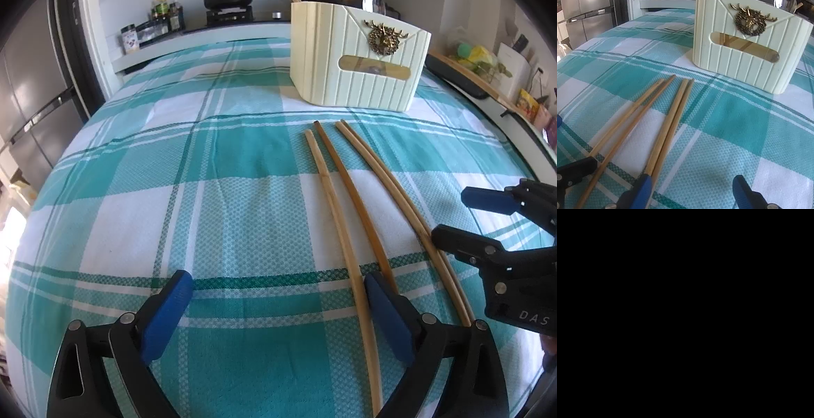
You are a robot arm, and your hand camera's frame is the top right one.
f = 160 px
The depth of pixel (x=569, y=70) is 274 millimetres.
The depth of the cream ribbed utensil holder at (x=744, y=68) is 208 millimetres.
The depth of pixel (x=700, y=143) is 147 millimetres.
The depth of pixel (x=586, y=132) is 155 millimetres.
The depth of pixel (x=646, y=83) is 216 millimetres.
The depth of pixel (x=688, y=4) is 627 millimetres.
